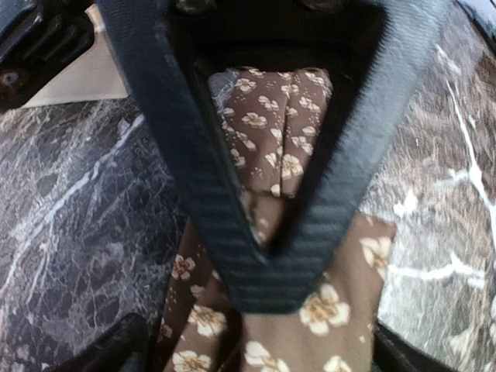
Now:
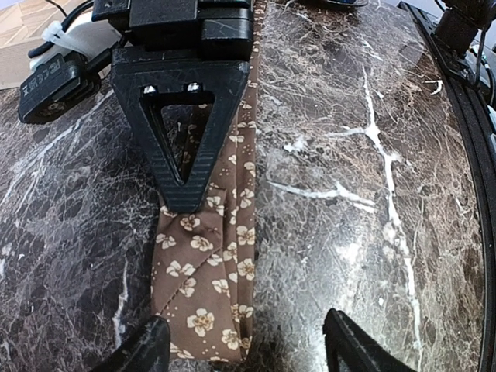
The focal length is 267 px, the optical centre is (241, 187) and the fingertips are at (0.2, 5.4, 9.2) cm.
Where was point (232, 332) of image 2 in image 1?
out of view
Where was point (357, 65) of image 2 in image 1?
[441, 79]
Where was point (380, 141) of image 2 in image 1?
[483, 187]
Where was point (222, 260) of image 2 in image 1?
out of view
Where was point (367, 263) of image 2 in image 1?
[476, 350]
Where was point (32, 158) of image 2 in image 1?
[38, 221]
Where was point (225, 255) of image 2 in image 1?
out of view
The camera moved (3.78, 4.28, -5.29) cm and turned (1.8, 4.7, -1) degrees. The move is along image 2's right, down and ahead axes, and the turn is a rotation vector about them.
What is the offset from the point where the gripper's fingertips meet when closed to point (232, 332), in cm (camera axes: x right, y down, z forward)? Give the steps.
Match in image 1: out of view, so can't triangulate
Depth ≈ 10.1 cm
Right of the camera ≈ -0.4 cm
Down from the camera ≈ 6.2 cm
From the fingertips = (right, down, depth) − fingertips = (-0.4, 6.2, 10.1) − (0.2, 5.4, 9.2) = (-0.6, 0.8, 0.9) cm
Between the fingers? maybe
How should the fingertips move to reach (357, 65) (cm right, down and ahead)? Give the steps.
Match in image 1: (441, 79)
Lens distortion: too large to triangulate
Depth ≈ 24.1 cm
Right of the camera ≈ 12.2 cm
Down from the camera ≈ -12.7 cm
From the fingertips = (right, down, depth) − fingertips = (12.2, -12.7, 24.1) − (0.2, 5.4, 9.2) = (12.0, -18.1, 14.9) cm
Between the fingers? no
